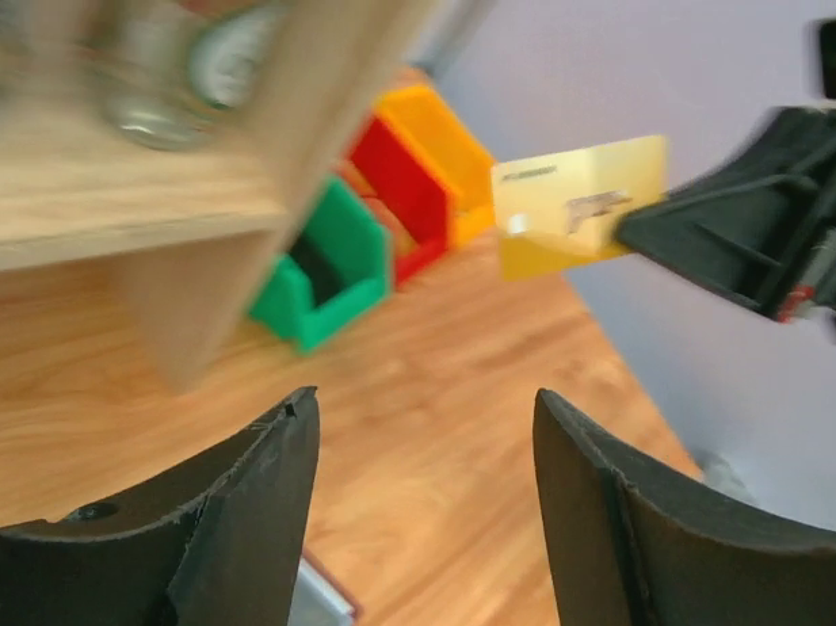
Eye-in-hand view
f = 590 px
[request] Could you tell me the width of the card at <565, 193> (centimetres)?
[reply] 5.1
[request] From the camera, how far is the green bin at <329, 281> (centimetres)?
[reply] 54.9
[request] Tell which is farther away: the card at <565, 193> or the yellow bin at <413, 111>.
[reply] yellow bin
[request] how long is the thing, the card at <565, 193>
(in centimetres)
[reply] 7.9
